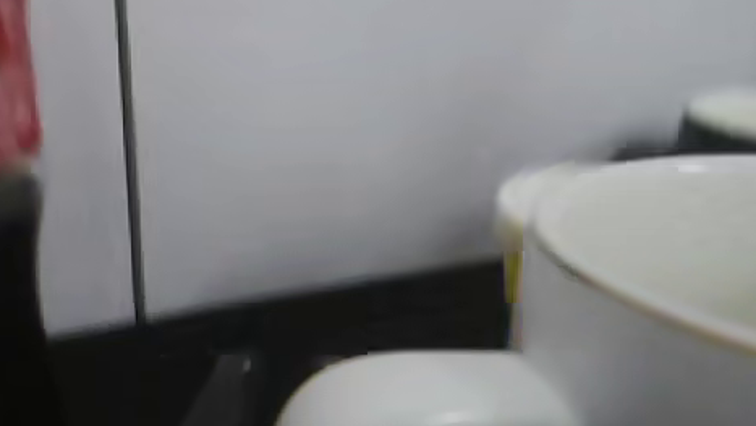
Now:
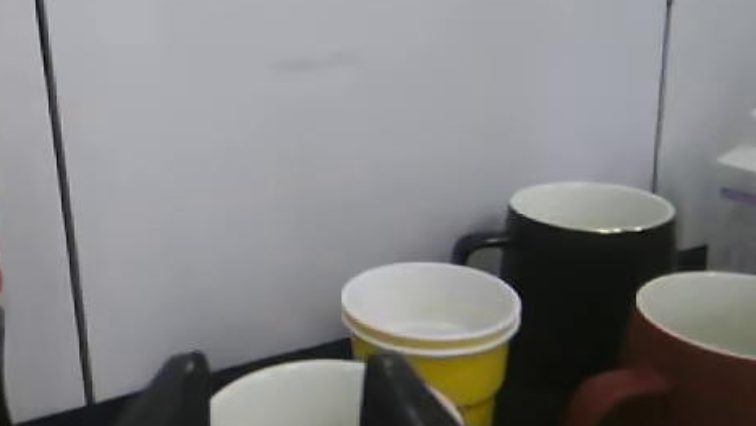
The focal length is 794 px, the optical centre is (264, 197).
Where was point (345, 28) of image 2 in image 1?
out of view
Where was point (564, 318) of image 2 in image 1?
out of view
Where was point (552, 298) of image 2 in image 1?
out of view
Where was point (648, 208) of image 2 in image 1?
out of view
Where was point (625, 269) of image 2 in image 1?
out of view
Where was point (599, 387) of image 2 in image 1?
out of view
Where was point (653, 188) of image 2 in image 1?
out of view
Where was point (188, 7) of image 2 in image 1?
out of view
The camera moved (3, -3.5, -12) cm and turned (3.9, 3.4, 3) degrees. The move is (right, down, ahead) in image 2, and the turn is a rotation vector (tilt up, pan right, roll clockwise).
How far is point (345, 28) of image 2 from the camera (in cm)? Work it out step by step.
In image 1: out of view, so can't triangulate
Depth ≈ 45.9 cm
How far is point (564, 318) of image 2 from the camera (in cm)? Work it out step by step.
In image 1: out of view, so can't triangulate
Depth ≈ 42.1 cm
